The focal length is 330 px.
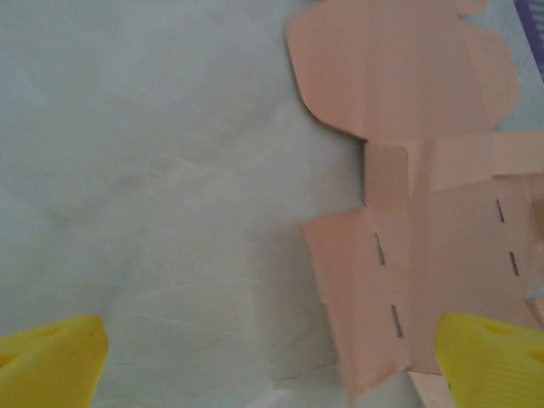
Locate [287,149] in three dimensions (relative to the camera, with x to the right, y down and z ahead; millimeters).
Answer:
(12, -31, 188)

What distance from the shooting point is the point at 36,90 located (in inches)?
5.31

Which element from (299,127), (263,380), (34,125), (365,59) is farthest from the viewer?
(365,59)

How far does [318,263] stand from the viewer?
185 mm

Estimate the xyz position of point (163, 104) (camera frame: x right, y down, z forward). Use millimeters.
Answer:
(-49, -48, 158)

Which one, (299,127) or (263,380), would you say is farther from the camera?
(299,127)

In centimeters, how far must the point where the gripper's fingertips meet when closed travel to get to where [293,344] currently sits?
8.8

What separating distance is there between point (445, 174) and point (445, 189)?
1.2 centimetres

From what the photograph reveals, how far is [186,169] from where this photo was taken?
15.9 cm

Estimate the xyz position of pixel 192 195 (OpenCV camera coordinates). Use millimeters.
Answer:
(-35, -4, 158)

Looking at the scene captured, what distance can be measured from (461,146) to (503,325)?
0.22 meters

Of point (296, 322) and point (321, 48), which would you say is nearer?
point (296, 322)

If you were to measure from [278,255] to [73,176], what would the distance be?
0.10 meters

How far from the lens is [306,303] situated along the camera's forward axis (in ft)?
0.59

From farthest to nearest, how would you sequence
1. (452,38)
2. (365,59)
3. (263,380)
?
(452,38)
(365,59)
(263,380)

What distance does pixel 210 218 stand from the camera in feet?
0.53

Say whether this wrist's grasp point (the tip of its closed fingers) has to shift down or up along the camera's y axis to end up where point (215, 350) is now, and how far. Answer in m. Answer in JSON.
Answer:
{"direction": "down", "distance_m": 0.032}

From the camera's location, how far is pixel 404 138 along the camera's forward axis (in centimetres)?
23.5

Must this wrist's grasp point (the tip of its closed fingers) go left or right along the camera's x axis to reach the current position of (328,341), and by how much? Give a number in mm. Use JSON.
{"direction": "right", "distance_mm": 33}

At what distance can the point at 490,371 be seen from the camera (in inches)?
2.83

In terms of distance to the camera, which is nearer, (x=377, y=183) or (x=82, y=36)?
(x=82, y=36)

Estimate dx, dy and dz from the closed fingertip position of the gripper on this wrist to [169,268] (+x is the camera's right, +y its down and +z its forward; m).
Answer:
(-0.044, -0.007, 0.056)

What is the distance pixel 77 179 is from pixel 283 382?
135 mm

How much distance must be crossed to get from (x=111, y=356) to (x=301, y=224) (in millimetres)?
108

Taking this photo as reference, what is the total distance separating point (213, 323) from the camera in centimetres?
15.4

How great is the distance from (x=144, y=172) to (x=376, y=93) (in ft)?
0.54

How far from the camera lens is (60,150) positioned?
0.445 feet
